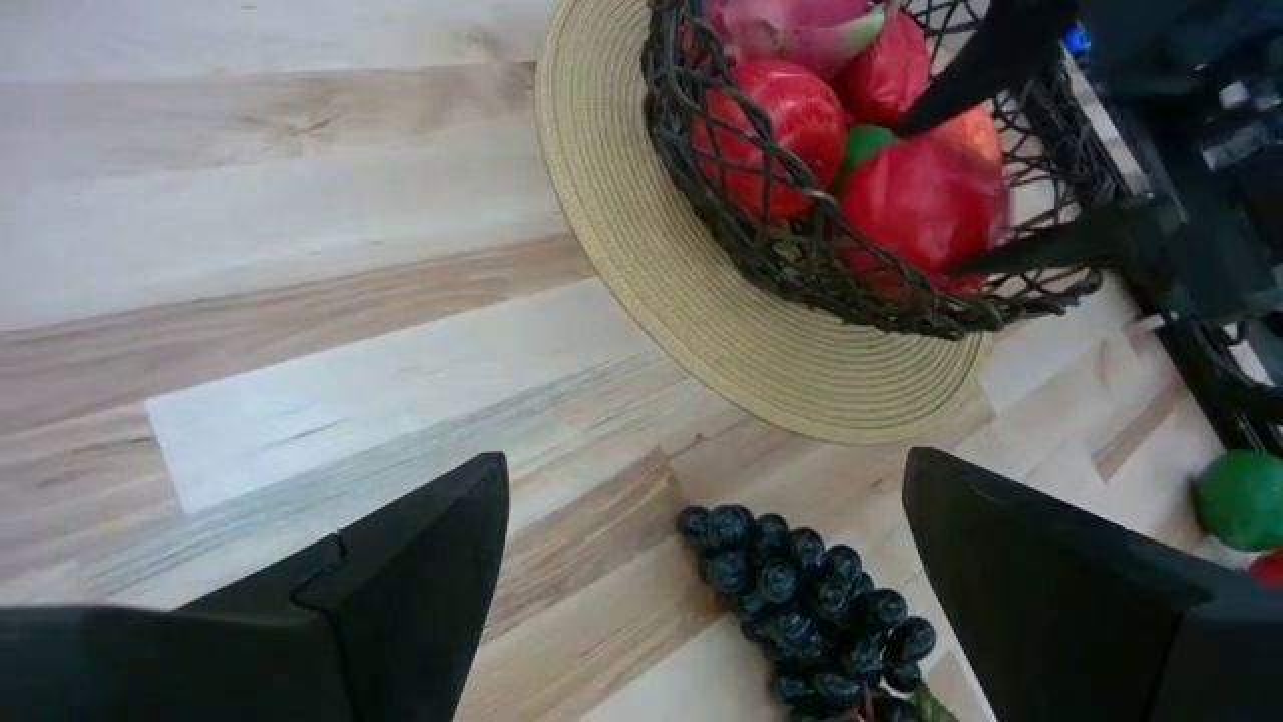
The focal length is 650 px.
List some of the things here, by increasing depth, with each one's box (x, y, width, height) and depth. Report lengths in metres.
- black grape bunch: [678, 505, 258, 217]; 0.281 m
- red bell pepper: [840, 136, 168, 165]; 0.305 m
- red bell pepper: [692, 60, 154, 161]; 0.322 m
- green fruit: [830, 126, 68, 71]; 0.345 m
- round woven placemat: [535, 0, 449, 443]; 0.378 m
- green fruit: [1195, 451, 88, 101]; 0.511 m

